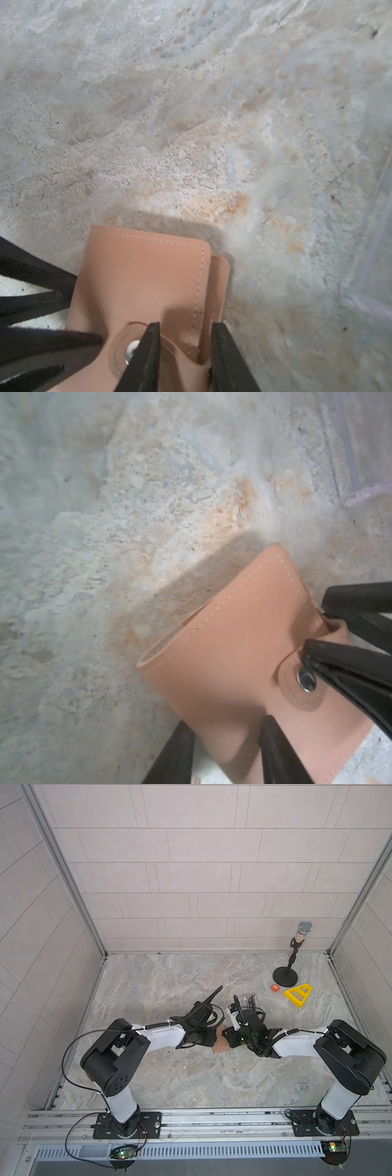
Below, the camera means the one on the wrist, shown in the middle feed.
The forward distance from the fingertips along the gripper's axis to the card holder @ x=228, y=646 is 0.007 meters.
